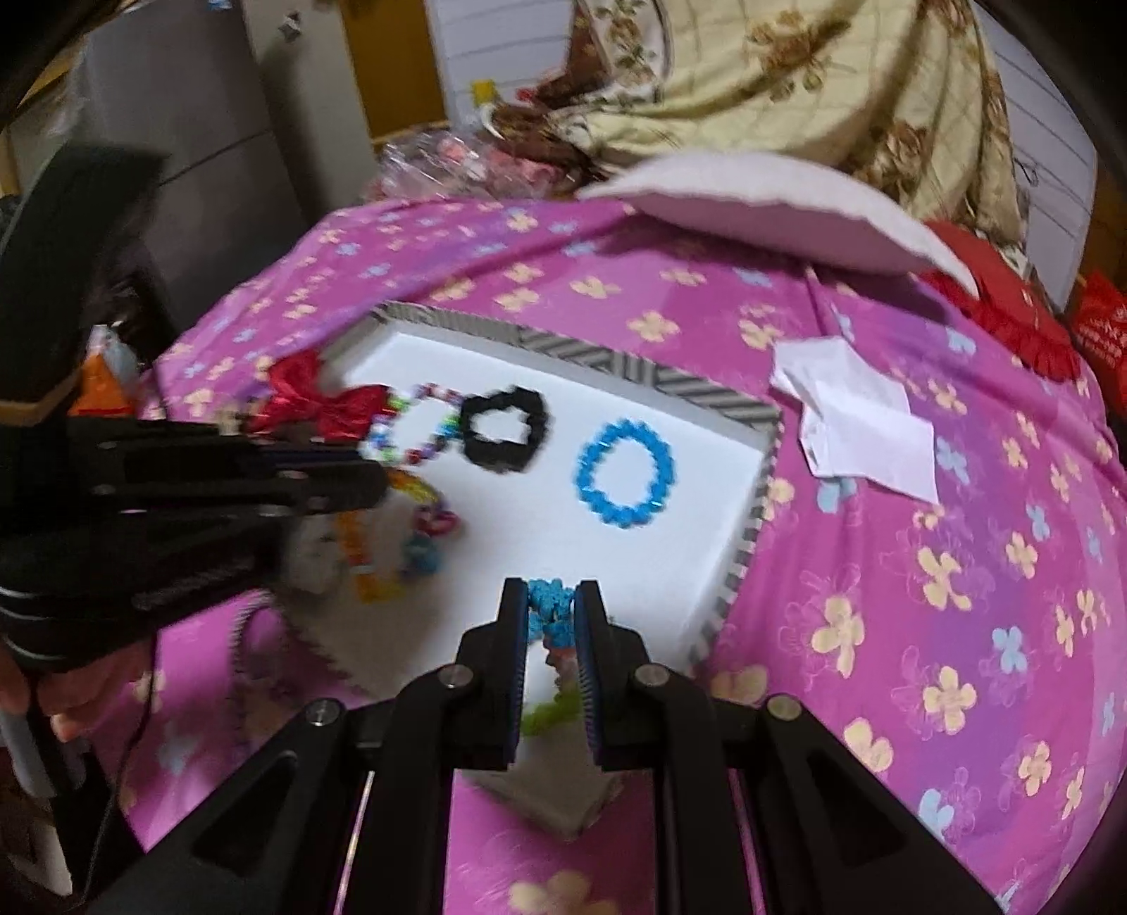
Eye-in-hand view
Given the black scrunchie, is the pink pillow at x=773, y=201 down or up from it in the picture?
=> up
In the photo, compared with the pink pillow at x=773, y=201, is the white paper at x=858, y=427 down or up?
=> down
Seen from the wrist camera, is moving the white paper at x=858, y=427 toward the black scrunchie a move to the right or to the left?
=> left
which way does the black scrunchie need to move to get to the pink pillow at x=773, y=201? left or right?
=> right
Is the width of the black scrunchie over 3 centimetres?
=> yes
